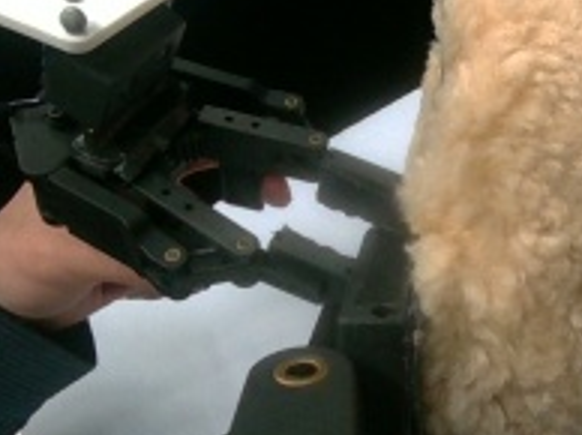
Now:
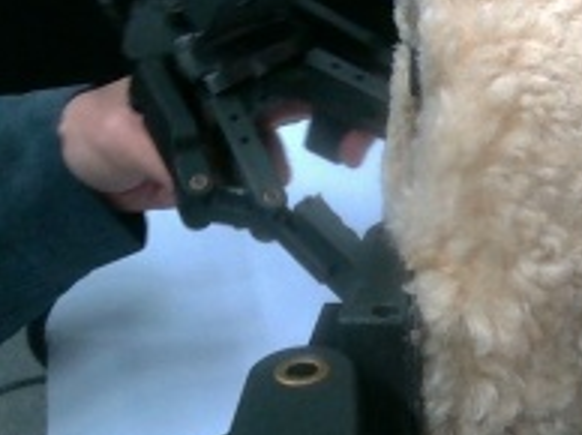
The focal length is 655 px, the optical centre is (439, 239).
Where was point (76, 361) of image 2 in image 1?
out of view
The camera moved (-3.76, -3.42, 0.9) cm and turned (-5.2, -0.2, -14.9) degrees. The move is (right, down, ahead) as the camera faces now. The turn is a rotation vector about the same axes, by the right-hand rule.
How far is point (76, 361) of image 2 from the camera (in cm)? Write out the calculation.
In image 1: out of view, so can't triangulate
Estimated depth ≈ 39.6 cm
